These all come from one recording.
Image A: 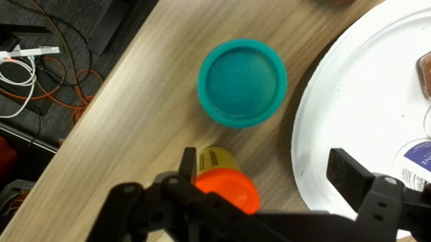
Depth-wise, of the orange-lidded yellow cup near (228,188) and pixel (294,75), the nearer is the orange-lidded yellow cup near (228,188).
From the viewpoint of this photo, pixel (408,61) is 19.8 cm away.
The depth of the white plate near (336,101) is 20.4 cm.
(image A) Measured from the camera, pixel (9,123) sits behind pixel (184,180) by 116.1 cm.
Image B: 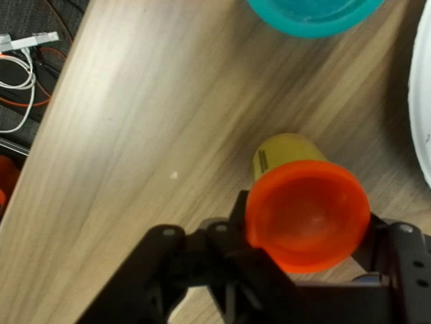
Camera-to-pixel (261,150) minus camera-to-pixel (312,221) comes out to 3.3 cm.
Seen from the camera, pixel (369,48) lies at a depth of 15.7 cm.
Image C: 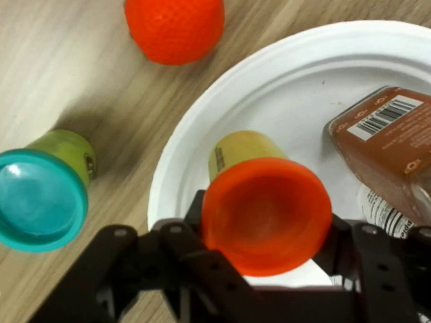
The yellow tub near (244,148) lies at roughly 15.9 cm from the camera.
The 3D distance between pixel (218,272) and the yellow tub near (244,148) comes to 7.5 cm.
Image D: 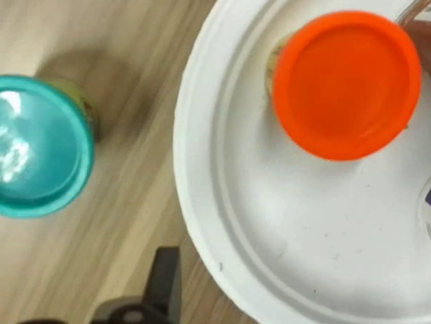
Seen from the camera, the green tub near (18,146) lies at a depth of 18.3 cm.
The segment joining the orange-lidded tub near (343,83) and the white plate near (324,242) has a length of 10.2 cm.
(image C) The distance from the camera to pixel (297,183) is 14.2 cm.
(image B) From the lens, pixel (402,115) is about 17.0 cm away.
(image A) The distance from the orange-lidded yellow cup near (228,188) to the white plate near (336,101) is 11.8 cm.
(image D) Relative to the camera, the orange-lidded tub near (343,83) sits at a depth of 17.5 cm.
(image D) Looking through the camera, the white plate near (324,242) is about 25.1 cm away.
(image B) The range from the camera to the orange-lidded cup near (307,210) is 13.8 cm.
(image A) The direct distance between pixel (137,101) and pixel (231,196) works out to 10.2 cm.
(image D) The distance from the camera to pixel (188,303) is 26.1 cm.
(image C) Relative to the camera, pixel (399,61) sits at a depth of 18.0 cm.
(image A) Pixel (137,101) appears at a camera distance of 19.3 cm.
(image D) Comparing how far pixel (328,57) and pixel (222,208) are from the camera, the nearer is pixel (328,57).
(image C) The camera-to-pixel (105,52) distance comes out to 18.1 cm.
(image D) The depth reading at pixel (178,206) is 24.5 cm.
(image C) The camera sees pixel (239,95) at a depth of 17.7 cm.
